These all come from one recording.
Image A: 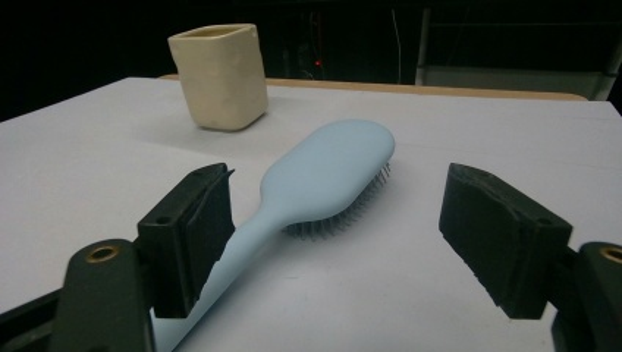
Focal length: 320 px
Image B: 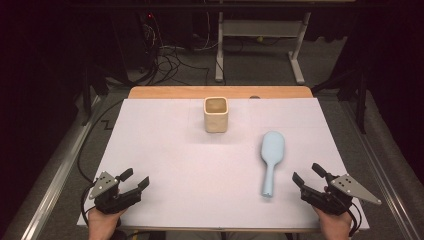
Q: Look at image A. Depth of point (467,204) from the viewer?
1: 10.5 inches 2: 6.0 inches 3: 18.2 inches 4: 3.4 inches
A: 4
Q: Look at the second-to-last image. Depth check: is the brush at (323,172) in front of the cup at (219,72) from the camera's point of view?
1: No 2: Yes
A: 2
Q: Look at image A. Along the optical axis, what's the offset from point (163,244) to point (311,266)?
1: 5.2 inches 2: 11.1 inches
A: 1
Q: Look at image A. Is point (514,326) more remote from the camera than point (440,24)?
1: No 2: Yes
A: 1
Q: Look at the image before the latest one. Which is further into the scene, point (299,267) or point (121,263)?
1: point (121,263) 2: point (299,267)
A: 2
